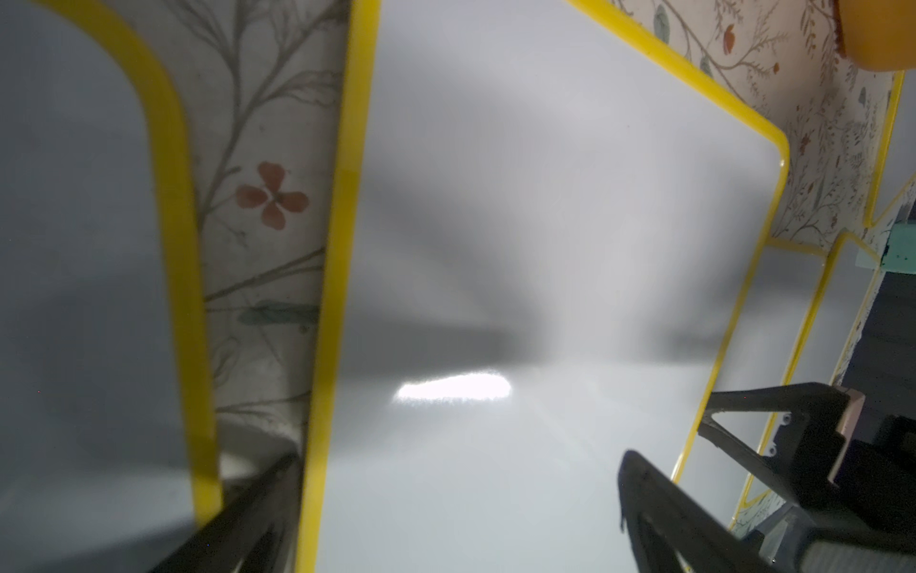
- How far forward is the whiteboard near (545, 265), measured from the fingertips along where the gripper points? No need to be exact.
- Approx. 0.04 m.
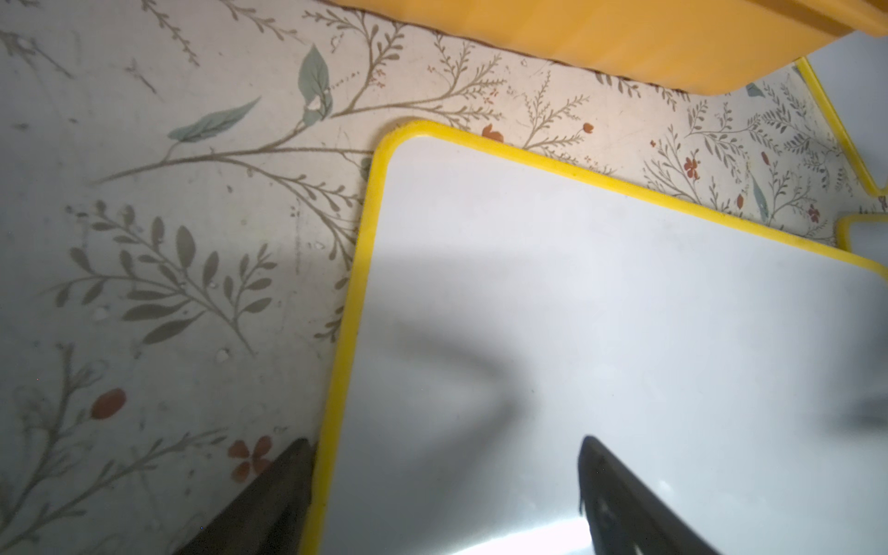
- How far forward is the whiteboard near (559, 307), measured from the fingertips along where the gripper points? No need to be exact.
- Approx. 0.05 m.
